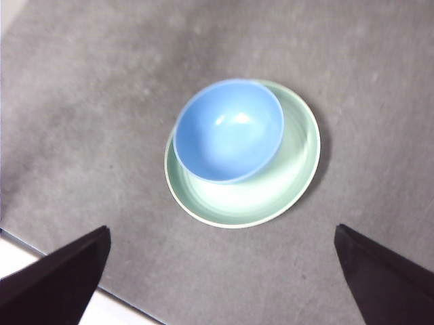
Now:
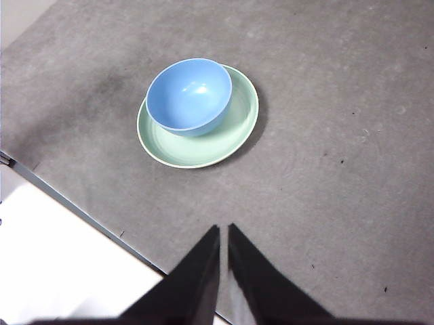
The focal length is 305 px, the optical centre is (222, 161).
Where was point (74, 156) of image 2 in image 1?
[37, 200]
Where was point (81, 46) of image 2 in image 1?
[29, 81]
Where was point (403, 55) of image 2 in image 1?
[364, 14]
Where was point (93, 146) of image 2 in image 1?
[54, 186]
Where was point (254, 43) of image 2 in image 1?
[202, 37]
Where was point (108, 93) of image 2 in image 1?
[61, 125]
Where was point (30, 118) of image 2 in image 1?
out of view
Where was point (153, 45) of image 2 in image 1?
[99, 63]
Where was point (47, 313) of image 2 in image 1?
out of view
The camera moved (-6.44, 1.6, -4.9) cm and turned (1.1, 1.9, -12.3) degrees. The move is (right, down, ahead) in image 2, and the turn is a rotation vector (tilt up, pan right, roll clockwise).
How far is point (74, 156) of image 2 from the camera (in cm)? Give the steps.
In image 1: (37, 200)
Lens distortion: small
With the camera's turn undone = (37, 200) rotated by (-1.1, -1.9, 12.3) degrees = (18, 164)
Shift in x = 18 - 74 = -56 px
Pixels from centre = 18 - 222 = -204 px
Depth = (focal length * move right - pixels from centre * move ahead) / shift = (305 * (-6.44) - (-204) * (-4.9)) / (-56) = (-1964.2 - 999.6) / (-56) = -2963.8 / (-56) = 52.9 cm
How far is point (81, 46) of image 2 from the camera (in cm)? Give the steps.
In image 1: (29, 81)
Lens distortion: small
With the camera's turn undone = (29, 81) rotated by (-1.1, -1.9, 12.3) degrees = (37, 45)
Shift in x = 37 - 81 = -44 px
Pixels from centre = 37 - 222 = -185 px
Depth = (focal length * move right - pixels from centre * move ahead) / shift = (305 * (-6.44) - (-185) * (-4.9)) / (-44) = (-1964.2 - 906.5) / (-44) = -2870.7 / (-44) = 65.2 cm
